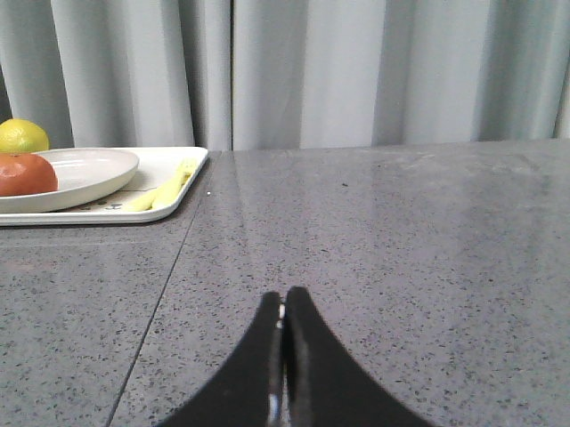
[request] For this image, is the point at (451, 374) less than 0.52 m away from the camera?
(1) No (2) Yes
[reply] (2)
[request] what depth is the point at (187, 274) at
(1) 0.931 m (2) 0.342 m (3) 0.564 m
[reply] (2)
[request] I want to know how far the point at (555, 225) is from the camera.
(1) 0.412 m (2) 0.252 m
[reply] (1)
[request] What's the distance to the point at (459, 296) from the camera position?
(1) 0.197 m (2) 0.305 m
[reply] (2)
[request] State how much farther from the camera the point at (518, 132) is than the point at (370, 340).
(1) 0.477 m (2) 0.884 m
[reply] (1)
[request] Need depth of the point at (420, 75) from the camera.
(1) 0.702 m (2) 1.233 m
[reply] (1)
